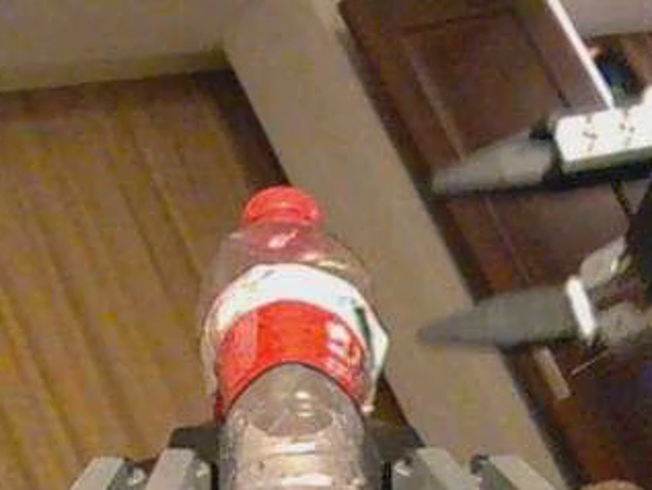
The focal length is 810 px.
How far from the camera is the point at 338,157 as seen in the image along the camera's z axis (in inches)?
98.93

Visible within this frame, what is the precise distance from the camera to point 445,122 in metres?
2.357

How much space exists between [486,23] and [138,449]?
1.685 metres

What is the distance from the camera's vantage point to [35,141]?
2.624m

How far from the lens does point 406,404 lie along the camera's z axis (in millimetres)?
2484

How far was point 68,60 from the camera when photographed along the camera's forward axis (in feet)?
8.271

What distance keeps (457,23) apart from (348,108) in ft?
1.424

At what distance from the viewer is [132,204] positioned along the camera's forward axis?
2.751 m

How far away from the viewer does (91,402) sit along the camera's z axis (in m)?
2.365

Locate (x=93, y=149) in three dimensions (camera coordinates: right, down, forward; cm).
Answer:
(-80.8, -33.2, 275.5)

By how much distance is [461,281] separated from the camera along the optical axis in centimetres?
230.9

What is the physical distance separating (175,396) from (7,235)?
0.728 metres

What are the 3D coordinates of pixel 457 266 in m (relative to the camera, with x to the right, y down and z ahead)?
(0.363, 0.062, 2.314)

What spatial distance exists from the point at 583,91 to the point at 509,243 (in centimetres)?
63.5

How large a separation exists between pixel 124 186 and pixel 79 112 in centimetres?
31.1

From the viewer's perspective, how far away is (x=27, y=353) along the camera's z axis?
90.49 inches

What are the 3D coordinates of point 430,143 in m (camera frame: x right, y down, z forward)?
(0.286, -0.282, 2.289)

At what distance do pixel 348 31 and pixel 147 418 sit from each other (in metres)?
1.325
